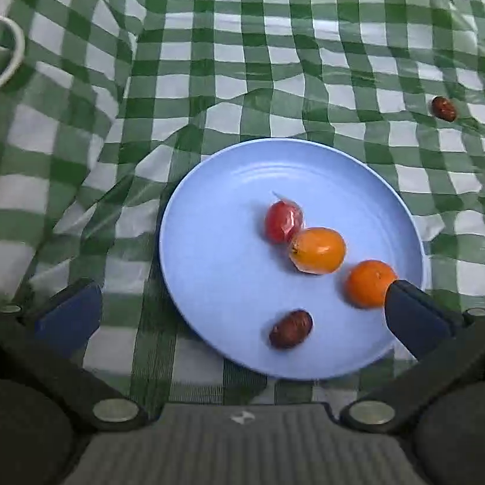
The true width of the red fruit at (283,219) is 3.2 cm.
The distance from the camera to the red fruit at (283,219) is 31.6 cm.
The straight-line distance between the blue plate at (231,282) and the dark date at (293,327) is 5.6 cm.
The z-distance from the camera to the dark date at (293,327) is 27.1 cm.
